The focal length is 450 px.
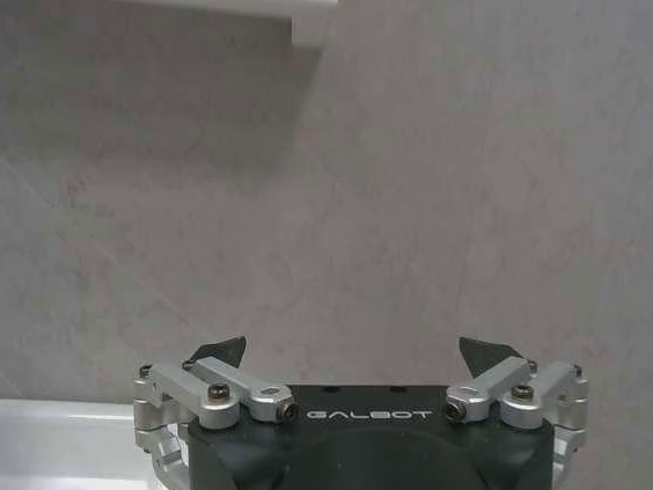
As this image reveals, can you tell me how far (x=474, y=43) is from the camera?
414 mm

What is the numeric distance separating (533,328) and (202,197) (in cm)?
37.0

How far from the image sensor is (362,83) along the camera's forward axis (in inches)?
16.32

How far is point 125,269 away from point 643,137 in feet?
1.734

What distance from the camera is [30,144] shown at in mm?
403

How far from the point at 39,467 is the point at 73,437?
4.4 cm

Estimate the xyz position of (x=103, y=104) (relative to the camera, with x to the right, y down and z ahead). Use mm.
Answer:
(-199, -125, 401)

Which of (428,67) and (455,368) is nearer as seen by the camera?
(428,67)

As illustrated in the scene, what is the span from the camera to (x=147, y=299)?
1.454 ft

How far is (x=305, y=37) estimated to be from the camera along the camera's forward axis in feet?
1.244

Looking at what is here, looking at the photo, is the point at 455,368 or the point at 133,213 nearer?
the point at 133,213

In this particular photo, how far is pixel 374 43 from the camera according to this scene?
16.05 inches

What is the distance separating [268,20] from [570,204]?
344 mm

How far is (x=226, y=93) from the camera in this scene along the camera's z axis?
40.7 centimetres

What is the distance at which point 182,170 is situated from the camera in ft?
1.375

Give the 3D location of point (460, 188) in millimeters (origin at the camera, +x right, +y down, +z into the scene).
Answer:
(132, -56, 443)

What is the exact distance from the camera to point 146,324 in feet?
1.472

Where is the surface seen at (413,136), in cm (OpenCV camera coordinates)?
(8.3, -10.4, 42.9)

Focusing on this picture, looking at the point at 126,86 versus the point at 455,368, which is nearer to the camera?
the point at 126,86

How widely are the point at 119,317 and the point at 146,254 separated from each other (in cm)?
7.1

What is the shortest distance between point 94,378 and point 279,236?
23.8 centimetres
